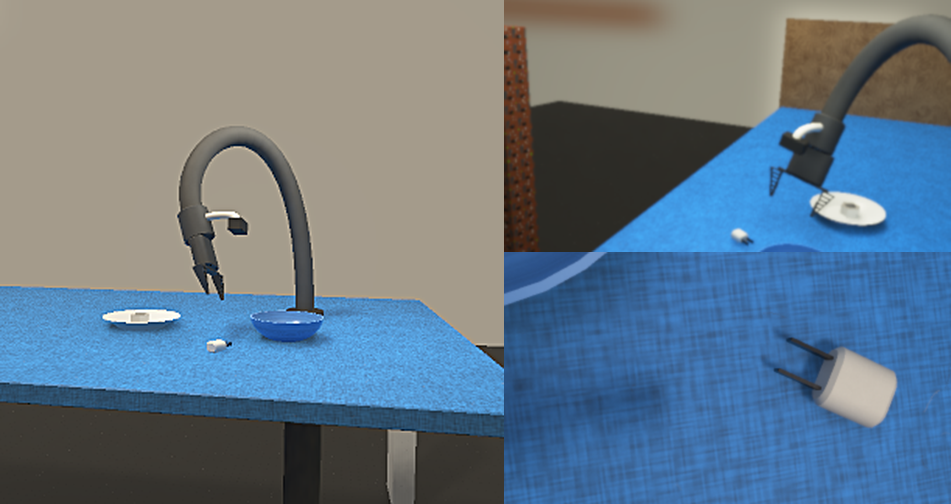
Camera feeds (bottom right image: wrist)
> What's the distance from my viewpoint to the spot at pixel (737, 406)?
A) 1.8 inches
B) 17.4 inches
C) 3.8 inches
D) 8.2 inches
D
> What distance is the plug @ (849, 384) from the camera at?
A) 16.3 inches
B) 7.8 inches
B
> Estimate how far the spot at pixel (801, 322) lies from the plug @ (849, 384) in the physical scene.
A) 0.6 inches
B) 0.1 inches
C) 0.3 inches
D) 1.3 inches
D
